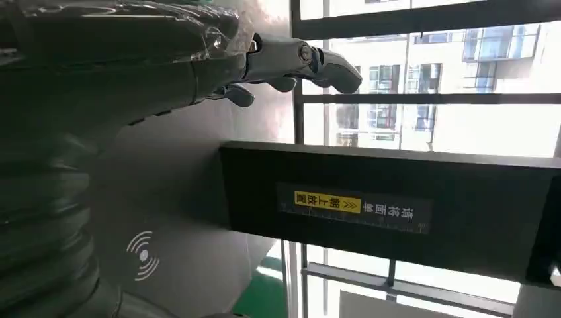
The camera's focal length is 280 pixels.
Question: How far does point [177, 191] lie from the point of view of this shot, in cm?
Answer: 35.0 centimeters

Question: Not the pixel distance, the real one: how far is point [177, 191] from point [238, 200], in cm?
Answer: 11.1 centimeters

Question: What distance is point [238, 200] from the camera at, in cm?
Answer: 44.0 centimeters

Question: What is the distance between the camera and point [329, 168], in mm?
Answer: 372 millimeters

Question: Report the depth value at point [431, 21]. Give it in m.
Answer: 1.913 meters

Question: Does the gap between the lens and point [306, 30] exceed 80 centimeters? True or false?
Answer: true

